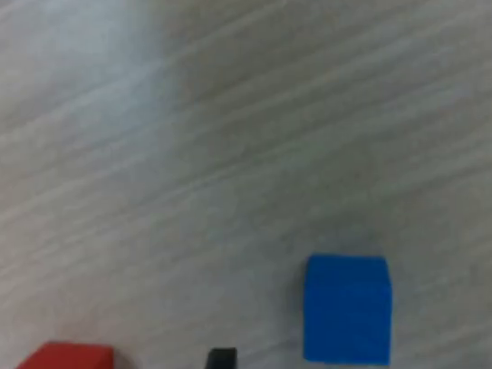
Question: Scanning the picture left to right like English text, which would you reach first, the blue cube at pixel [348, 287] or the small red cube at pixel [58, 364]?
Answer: the small red cube

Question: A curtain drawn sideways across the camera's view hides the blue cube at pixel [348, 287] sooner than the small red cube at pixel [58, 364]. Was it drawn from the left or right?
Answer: right

